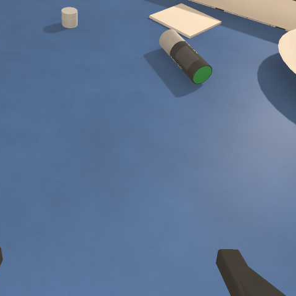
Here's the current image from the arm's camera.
hey which is nearer the gripper tips, the tile or the battery?
[a] the battery
[b] the tile
Answer: [a] the battery
The cap: left or right of the hand?
[a] left
[b] right
Answer: [a] left
What is the projected distance from the fingertips to the cap along the approach direction?
[a] 27.9 centimetres
[b] 200.3 centimetres
[c] 53.9 centimetres
[d] 103.9 centimetres
Answer: [a] 27.9 centimetres
